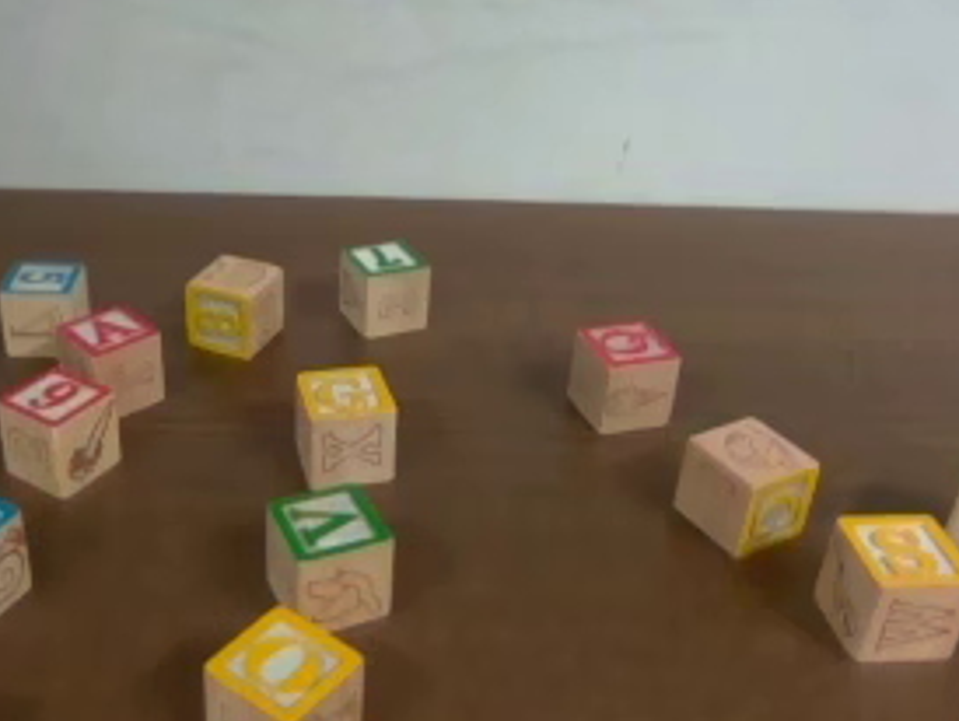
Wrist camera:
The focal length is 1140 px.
Edge to edge, the plain-topped wooden cube seen at (750, 477) spans 4.7 cm.
The camera sees the plain-topped wooden cube seen at (750, 477) at a depth of 36.1 cm.
As the crow flies, the plain-topped wooden cube seen at (750, 477) to the yellow-faced cube seen at (897, 586) is 5.5 cm.
